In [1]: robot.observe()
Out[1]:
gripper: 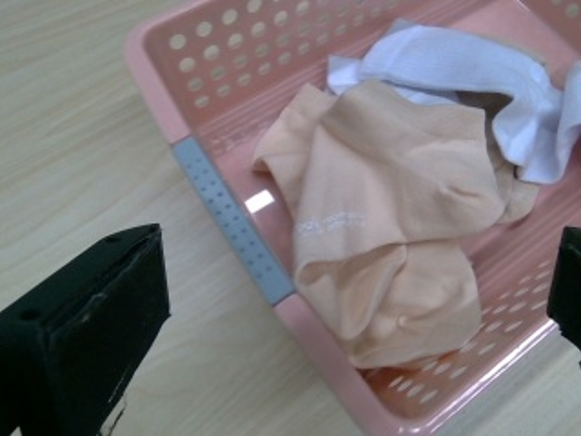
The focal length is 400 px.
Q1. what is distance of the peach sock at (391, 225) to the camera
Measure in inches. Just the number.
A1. 8.1

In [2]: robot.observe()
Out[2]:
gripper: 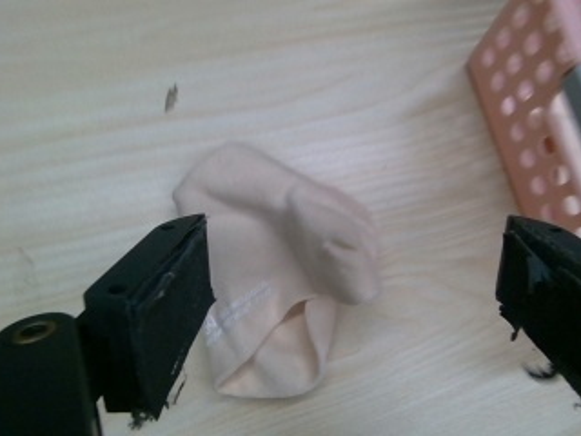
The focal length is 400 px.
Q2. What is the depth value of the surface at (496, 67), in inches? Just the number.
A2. 7.9

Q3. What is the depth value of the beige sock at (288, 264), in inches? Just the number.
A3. 7.6

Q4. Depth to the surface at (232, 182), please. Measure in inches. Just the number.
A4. 7.6

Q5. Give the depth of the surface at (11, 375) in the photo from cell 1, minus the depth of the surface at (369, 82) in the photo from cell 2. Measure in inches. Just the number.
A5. -6.5

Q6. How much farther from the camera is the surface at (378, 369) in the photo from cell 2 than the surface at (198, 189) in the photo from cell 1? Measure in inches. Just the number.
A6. 1.0

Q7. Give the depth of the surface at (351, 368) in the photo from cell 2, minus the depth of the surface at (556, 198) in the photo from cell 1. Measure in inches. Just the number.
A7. -2.1

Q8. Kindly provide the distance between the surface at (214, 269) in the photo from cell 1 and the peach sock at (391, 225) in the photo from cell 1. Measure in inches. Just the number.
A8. 4.1

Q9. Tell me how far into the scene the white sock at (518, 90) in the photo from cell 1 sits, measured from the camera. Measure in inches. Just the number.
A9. 8.0

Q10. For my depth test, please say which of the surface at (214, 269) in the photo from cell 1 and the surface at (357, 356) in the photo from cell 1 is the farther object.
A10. surface at (214, 269) in the photo from cell 1

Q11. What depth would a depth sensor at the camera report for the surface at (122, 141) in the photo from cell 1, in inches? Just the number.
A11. 10.5

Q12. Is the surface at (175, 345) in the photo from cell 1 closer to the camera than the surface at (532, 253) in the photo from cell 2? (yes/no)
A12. no

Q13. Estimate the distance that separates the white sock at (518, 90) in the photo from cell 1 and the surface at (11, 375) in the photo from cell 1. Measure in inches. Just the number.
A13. 9.3

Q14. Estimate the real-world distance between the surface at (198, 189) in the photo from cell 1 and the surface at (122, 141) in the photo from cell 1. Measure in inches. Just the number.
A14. 5.3

